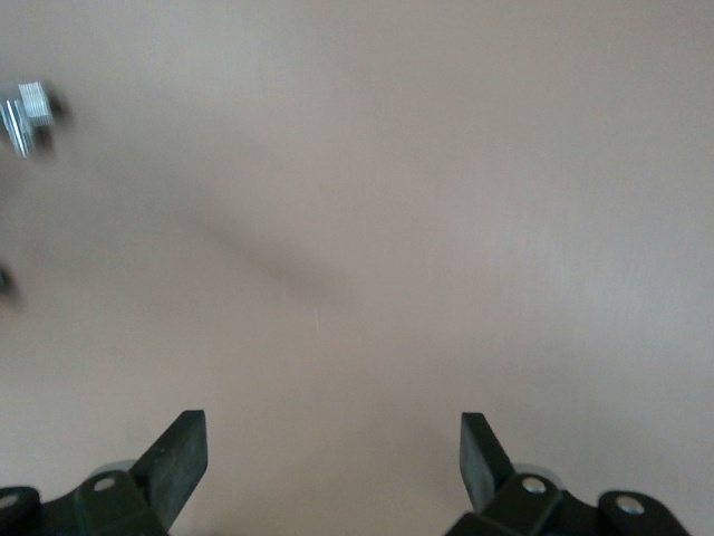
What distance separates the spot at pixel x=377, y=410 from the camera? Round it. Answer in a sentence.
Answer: From where the picture was taken, the spot at pixel x=377, y=410 is about 35 centimetres away.
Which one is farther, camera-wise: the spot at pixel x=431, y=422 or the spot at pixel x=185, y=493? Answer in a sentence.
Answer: Comparing how far the spot at pixel x=431, y=422 and the spot at pixel x=185, y=493 are from the camera, the farther is the spot at pixel x=431, y=422.
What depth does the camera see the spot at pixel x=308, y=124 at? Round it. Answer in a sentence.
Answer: Looking through the camera, the spot at pixel x=308, y=124 is about 31 centimetres away.
